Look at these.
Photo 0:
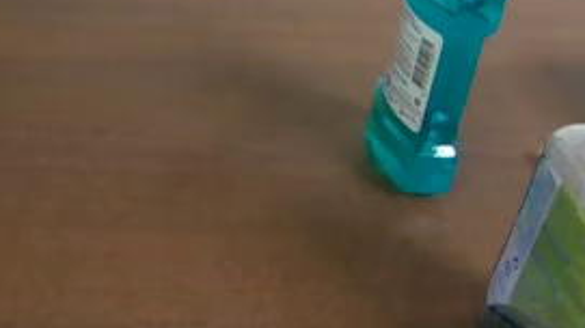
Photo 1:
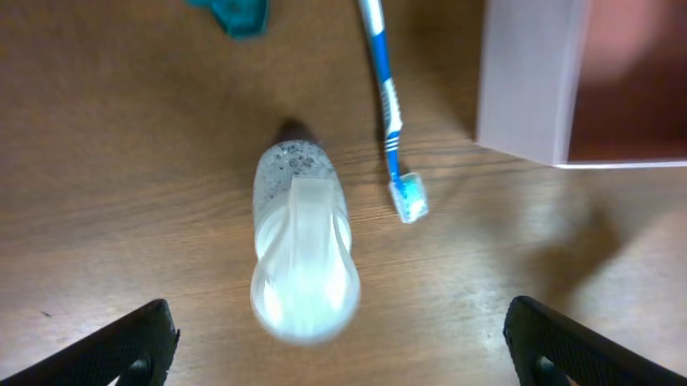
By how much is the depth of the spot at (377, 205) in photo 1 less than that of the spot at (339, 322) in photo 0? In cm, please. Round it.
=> 5 cm
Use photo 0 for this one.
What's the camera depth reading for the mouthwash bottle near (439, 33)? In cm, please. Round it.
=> 35 cm
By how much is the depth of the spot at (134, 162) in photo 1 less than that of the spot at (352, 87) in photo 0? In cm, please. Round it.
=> 24 cm
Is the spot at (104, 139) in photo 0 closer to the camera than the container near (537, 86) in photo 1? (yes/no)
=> No
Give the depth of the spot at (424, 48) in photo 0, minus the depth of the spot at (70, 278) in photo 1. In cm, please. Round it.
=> 9 cm
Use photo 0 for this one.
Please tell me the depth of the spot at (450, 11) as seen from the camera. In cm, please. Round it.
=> 34 cm
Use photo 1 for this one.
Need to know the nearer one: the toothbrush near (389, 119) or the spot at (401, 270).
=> The toothbrush near (389, 119)
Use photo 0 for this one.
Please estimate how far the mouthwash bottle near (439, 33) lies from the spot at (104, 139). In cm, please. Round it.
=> 20 cm
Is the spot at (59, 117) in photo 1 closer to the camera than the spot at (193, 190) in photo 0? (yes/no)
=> Yes
